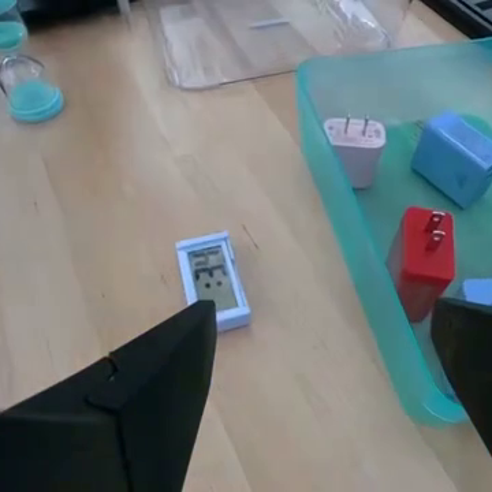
1. Am I, at my fingertips, closer than 10 cm to the white-pink block located at <357, 142>?
no
